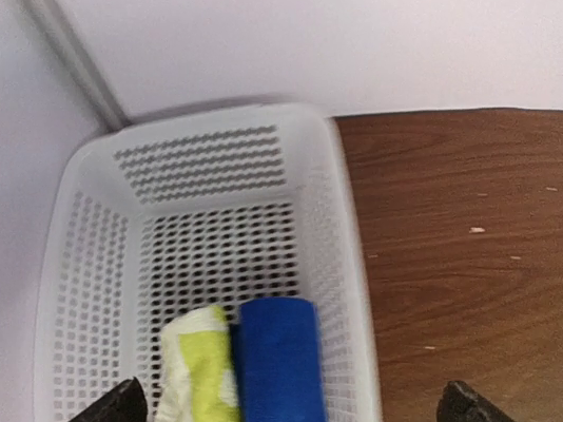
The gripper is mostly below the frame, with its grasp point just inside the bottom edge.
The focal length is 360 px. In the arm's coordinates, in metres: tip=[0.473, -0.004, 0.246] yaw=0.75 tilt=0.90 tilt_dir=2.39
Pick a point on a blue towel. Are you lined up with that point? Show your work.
Blue towel: pixel (280, 383)
Going straight down, the gripper lands at: (310, 397)
Gap right in the image ≈ -0.023 m
Gap up in the image ≈ 0.011 m
Image right, in the arm's axes = (cos(yaw), sin(yaw)) = (cos(0.75), sin(0.75)) = (0.732, 0.682)
Image up, in the arm's axes = (-sin(yaw), cos(yaw)) = (-0.682, 0.732)
Move = gap right * image right + gap up * image up = -0.023 * (0.732, 0.682) + 0.011 * (-0.682, 0.732) = (-0.024, -0.008) m
New position = tip + move = (0.473, -0.004) + (-0.024, -0.008) = (0.449, -0.012) m
Length of the move = sqrt((-0.024)^2 + (-0.008)^2) = 0.025 m
Lined up (within 0.02 m)? 0.025 >= 0.02, so no
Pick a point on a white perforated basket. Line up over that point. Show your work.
White perforated basket: pixel (224, 207)
Going straight down, the gripper lands at: (310, 397)
Gap right in the image ≈ -0.095 m
Gap up in the image ≈ 0.198 m
Image right, in the arm's axes = (cos(yaw), sin(yaw)) = (cos(0.75), sin(0.75)) = (0.732, 0.682)
Image up, in the arm's axes = (-sin(yaw), cos(yaw)) = (-0.682, 0.732)
Move = gap right * image right + gap up * image up = -0.095 * (0.732, 0.682) + 0.198 * (-0.682, 0.732) = (-0.205, 0.080) m
New position = tip + move = (0.473, -0.004) + (-0.205, 0.080) = (0.268, 0.076) m
Length of the move = sqrt((-0.205)^2 + 0.080^2) = 0.220 m
Lined up to begin with (within 0.02 m)? 0.220 >= 0.02, so no
